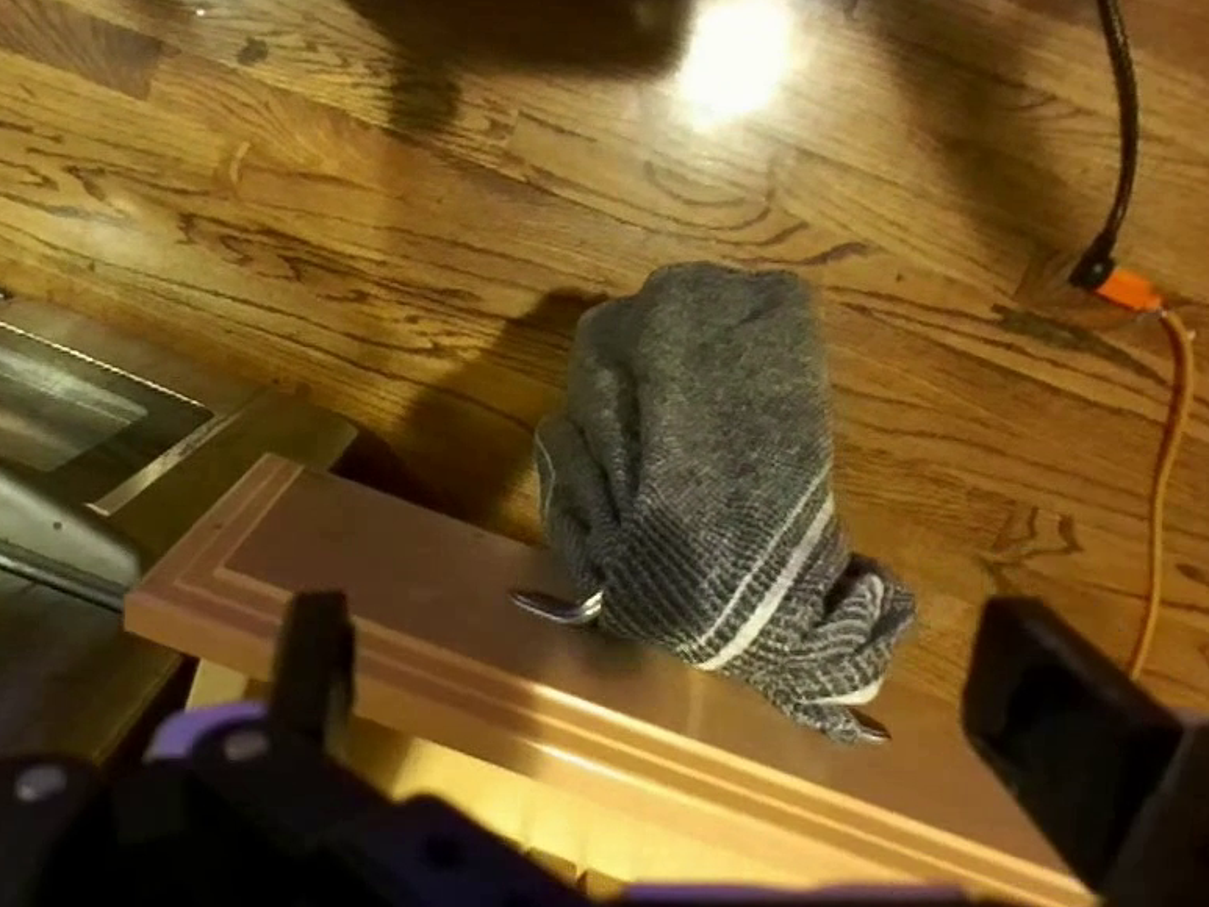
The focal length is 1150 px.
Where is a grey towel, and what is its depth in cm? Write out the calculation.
Location: (682, 452)
Endpoints: (566, 571), (830, 482)
Size in the image = √((830 - 566)² + (571 - 482)²) = 279 px
True size ≈ 10.0 cm
Distance = focal length × true size / size in the image = 1150 × 10.0 / 279 = 41.2 cm
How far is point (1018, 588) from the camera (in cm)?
120.5
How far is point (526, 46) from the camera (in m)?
1.09
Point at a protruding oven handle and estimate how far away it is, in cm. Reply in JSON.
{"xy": [14, 515], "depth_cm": 65.0}
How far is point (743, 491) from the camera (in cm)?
39.2
